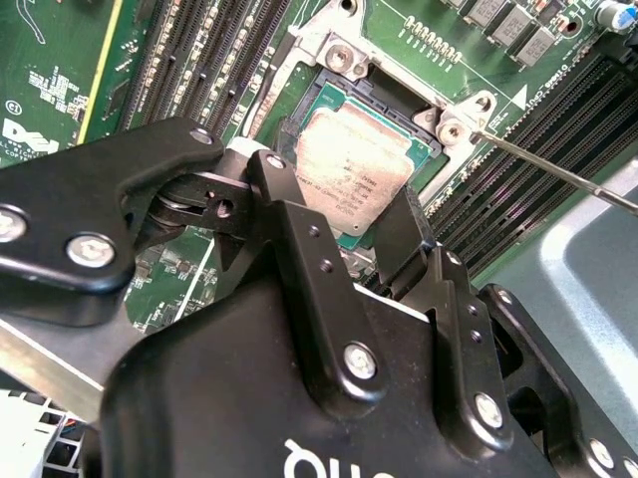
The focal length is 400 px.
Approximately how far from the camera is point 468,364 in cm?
8.1

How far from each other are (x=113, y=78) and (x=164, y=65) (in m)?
0.02

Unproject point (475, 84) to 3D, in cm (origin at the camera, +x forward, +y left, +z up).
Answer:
(13.3, -5.3, 5.2)

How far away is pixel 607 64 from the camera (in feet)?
0.41

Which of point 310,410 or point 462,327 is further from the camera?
point 462,327

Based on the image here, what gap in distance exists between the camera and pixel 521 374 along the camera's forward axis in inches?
4.17

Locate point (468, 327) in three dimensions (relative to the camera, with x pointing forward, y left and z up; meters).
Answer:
(0.093, -0.036, -0.021)

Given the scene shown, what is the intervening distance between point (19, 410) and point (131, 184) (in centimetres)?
21.4

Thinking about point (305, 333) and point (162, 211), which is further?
point (162, 211)

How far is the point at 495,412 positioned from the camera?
0.241ft

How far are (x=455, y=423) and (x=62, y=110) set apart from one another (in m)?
0.16

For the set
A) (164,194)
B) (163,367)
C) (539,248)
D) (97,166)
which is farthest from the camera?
(539,248)

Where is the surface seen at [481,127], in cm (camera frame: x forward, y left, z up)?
(14.1, -5.9, 3.9)

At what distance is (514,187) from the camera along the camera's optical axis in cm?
15.6

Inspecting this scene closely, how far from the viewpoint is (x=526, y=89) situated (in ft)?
0.44

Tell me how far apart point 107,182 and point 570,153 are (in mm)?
155

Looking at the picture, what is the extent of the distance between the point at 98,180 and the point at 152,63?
0.07m

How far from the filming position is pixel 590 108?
0.445 feet

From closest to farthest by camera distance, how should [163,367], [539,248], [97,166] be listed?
[163,367], [97,166], [539,248]

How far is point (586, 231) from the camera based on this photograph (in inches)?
6.25

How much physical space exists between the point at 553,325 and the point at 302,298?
0.399 ft

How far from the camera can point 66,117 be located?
0.462 feet

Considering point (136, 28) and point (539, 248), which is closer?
point (136, 28)
